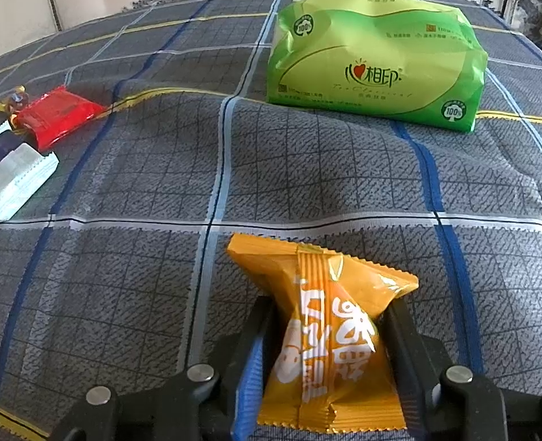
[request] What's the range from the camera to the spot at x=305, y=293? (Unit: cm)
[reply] Roughly 9.6 centimetres from the viewpoint.
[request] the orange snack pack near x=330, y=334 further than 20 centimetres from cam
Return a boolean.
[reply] false
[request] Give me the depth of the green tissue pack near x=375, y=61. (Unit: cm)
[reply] Estimated at 17.4 centimetres.
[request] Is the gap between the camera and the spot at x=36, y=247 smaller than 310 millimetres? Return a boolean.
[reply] true
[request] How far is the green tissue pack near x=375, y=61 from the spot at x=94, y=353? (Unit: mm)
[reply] 199 millimetres or so.
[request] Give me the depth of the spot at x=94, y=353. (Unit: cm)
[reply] Somewhere near 12.3 centimetres.
